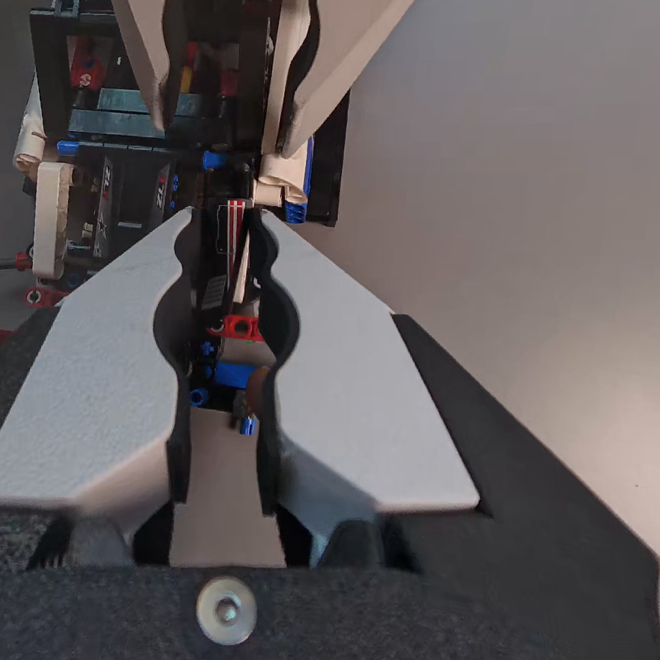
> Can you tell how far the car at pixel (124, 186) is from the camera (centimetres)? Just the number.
14.4
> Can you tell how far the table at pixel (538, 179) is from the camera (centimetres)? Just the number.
20.1
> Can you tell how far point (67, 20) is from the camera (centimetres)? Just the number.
12.4
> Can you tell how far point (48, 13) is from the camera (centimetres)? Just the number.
12.3
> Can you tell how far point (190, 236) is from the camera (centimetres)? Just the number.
11.4
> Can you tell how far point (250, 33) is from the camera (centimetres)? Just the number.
13.0
